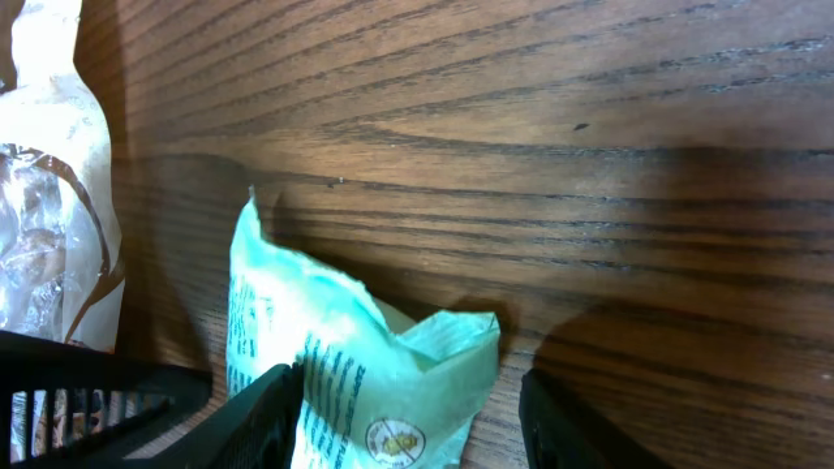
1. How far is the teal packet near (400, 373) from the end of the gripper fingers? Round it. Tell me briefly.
Distance from the claw tips to the teal packet near (400, 373) is estimated at 0.01 m.
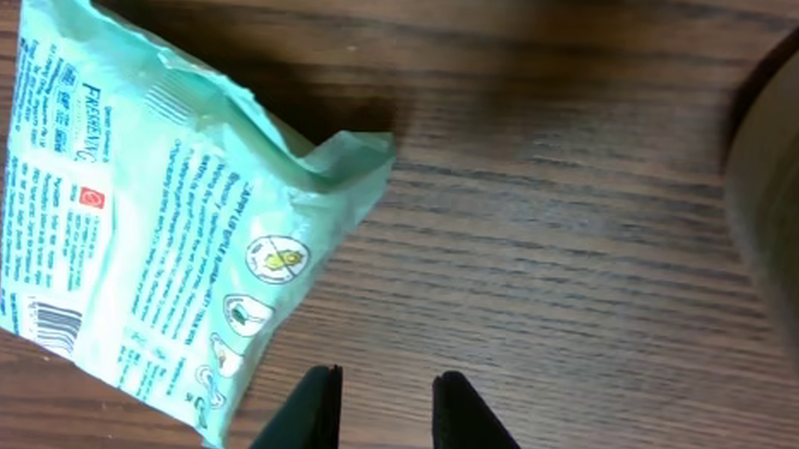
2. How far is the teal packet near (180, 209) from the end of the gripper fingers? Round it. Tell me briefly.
Distance from the claw tips to the teal packet near (180, 209) is estimated at 0.06 m.
